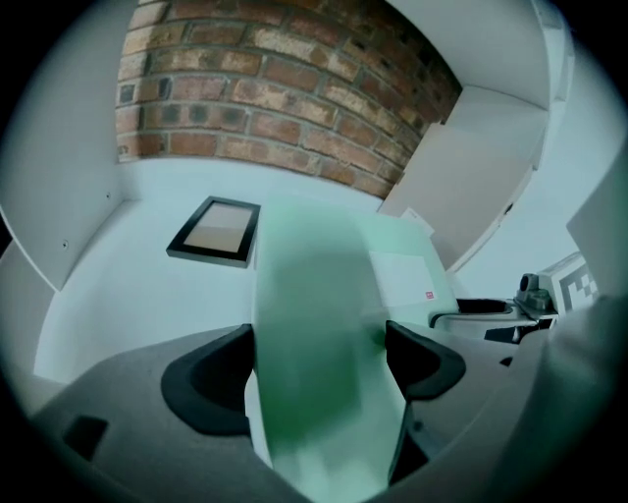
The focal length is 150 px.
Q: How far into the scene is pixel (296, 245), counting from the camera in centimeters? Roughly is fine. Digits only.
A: 10
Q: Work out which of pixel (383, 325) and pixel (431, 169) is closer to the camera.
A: pixel (383, 325)
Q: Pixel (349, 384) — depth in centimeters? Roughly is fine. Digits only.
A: 7
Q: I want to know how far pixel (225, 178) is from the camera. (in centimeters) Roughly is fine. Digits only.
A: 24
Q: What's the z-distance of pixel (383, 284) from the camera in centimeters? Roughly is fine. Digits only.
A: 11
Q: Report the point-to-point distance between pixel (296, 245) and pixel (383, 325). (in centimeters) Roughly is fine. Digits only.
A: 8
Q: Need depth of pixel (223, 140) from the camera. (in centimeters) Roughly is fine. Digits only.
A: 24
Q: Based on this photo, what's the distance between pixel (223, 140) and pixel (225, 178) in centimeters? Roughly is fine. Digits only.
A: 10
